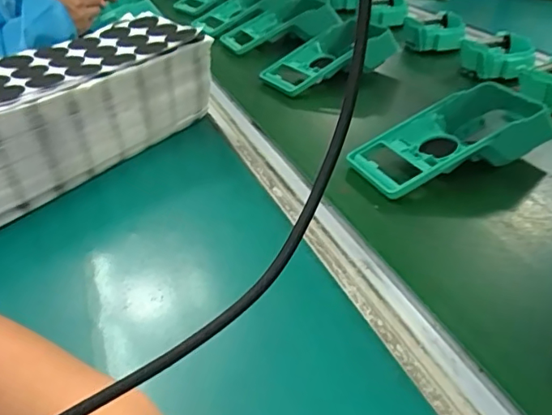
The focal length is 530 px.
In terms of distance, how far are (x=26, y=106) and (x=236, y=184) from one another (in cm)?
19.9

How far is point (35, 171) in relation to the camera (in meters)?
0.454

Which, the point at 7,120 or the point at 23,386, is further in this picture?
the point at 7,120

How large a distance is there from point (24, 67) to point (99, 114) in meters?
0.092

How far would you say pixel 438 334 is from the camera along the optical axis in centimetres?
34.4

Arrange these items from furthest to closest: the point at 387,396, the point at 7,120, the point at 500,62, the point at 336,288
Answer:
the point at 500,62, the point at 7,120, the point at 336,288, the point at 387,396

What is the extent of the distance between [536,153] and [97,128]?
42.4cm

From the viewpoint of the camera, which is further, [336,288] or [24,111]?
[24,111]

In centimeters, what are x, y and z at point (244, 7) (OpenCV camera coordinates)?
(-6.1, -37.5, 100.0)

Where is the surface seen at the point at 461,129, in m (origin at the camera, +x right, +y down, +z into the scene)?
(0.192, -0.081, 0.566)

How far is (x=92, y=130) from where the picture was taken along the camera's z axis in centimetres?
49.1

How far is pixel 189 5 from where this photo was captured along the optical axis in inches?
42.45

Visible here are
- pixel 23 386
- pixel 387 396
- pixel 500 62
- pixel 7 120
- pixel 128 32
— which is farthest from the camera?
pixel 500 62

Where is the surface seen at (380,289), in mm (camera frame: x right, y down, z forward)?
(74, 58, 378)

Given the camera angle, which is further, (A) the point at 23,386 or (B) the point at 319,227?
(B) the point at 319,227

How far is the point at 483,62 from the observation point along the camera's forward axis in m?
0.716

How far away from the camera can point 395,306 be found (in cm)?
36.5

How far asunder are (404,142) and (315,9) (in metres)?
0.417

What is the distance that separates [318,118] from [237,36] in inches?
12.15

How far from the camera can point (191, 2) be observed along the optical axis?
1067 millimetres

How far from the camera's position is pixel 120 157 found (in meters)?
0.532

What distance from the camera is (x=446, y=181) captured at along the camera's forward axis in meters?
0.499

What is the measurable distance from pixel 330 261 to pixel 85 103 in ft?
0.872
